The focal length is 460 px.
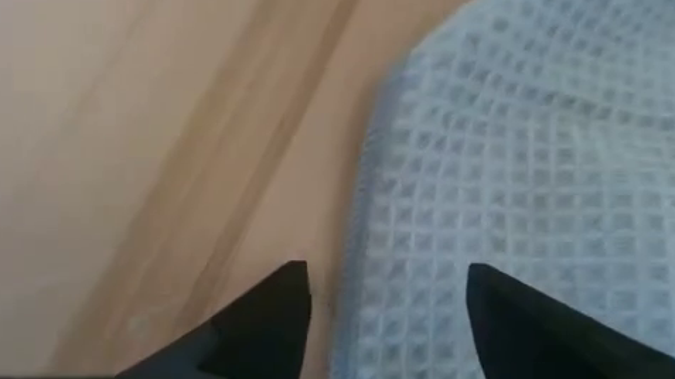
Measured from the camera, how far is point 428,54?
12.1cm

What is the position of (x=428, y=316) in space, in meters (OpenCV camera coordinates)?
(0.023, 0.032, 0.113)

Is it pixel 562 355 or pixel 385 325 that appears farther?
pixel 385 325

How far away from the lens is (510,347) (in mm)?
80

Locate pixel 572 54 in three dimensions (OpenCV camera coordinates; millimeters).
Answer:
(70, -40, 136)

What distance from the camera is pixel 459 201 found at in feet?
0.400

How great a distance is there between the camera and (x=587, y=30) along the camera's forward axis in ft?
0.449

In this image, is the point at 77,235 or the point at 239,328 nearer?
the point at 239,328

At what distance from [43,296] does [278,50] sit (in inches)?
2.98

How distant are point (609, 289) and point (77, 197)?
0.135 m

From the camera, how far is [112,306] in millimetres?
97

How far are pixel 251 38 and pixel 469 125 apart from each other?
0.202ft

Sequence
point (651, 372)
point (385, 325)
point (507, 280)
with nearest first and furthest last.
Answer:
point (651, 372) → point (507, 280) → point (385, 325)

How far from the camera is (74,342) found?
0.309 ft

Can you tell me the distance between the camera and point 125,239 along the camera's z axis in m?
0.100

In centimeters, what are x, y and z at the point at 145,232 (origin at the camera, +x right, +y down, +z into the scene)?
(-4.2, 0.9, 10.1)

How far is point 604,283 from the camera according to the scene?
0.124 meters

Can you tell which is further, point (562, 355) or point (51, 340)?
point (51, 340)

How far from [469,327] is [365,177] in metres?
0.046

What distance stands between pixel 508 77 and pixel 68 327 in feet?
0.408

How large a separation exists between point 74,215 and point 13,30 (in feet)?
0.137

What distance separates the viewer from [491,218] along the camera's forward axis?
0.124 metres

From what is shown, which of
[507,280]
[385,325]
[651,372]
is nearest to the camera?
[651,372]
